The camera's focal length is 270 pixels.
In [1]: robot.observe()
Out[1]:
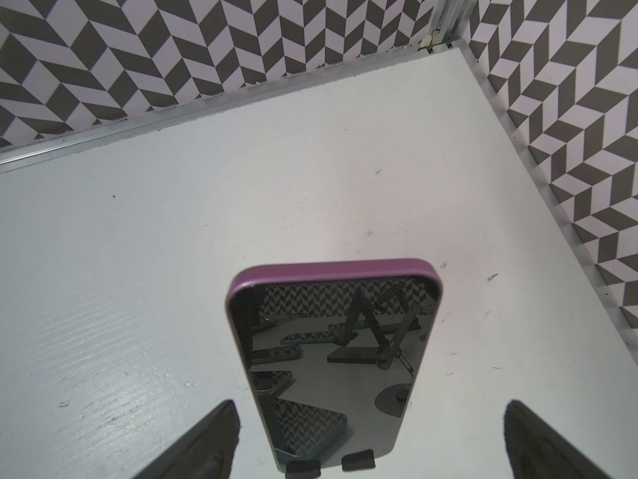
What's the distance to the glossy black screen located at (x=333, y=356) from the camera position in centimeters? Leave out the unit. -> 10.2
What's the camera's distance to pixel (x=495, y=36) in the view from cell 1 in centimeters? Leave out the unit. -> 31.0
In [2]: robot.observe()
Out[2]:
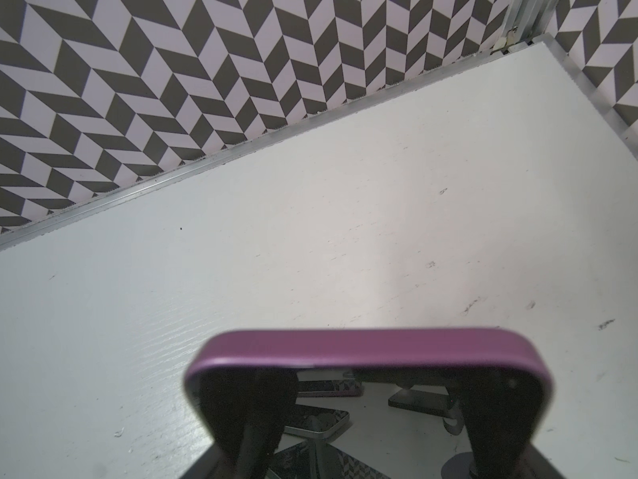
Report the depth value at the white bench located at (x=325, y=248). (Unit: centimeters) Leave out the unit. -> 22.8
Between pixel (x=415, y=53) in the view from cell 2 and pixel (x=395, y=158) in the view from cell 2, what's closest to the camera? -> pixel (x=395, y=158) in the view from cell 2
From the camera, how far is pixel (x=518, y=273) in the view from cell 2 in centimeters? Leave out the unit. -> 18.6
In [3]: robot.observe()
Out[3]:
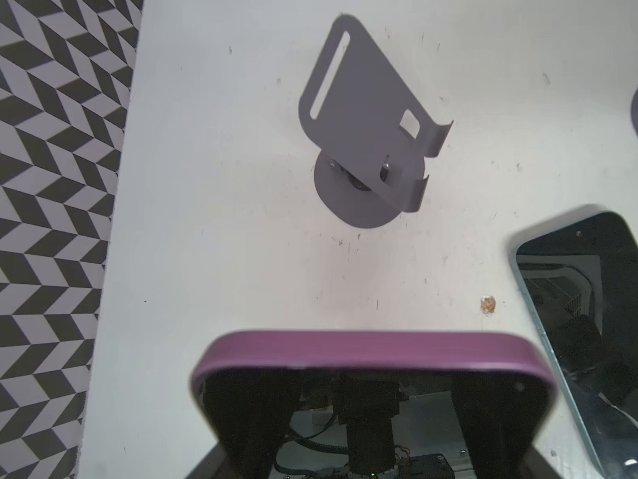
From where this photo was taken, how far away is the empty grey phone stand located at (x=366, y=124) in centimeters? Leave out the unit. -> 15.4
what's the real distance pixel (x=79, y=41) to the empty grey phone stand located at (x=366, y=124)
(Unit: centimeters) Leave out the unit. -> 35.3
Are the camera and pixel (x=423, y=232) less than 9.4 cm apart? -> no
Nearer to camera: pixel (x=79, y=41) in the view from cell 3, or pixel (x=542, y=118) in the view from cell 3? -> pixel (x=542, y=118) in the view from cell 3
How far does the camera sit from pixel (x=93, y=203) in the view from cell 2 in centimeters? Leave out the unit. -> 35.2
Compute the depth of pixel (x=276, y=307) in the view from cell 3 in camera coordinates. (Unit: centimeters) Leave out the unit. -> 22.1
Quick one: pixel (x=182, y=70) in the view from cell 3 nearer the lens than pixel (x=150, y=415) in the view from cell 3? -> no
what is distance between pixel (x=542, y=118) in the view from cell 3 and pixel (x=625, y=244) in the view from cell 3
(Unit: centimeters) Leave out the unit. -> 10.1
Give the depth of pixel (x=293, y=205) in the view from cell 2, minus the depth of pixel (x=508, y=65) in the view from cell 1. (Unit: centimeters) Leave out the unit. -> -5.1
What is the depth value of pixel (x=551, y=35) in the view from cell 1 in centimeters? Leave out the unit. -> 24.9
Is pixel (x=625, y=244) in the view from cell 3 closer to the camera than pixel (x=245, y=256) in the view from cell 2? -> yes
